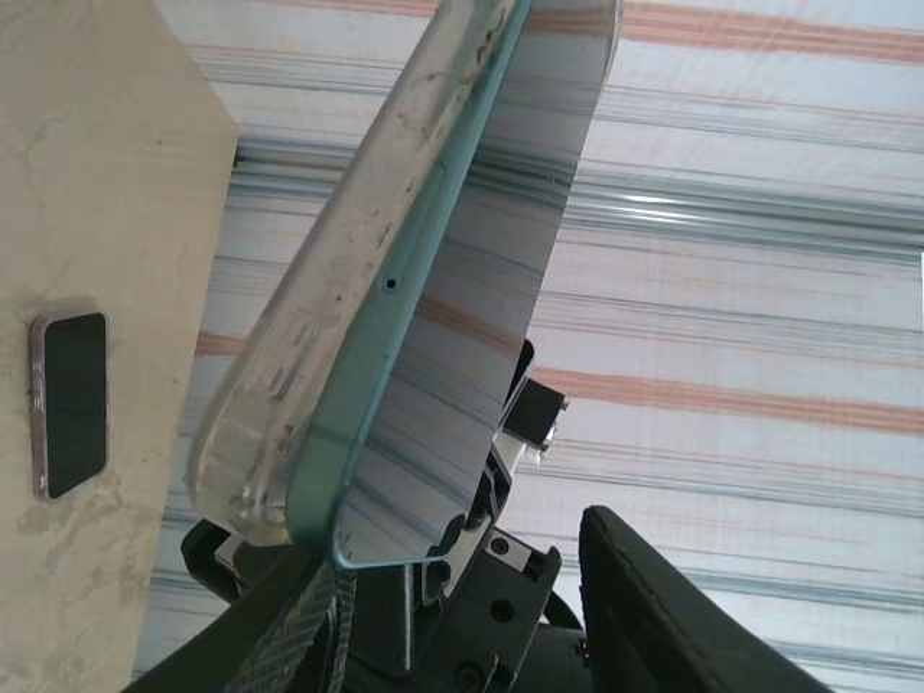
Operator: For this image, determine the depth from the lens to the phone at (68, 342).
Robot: It's 17.3 in away.
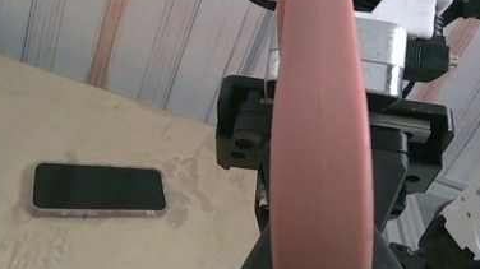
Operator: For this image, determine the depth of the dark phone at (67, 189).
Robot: It's 22.1 in away.
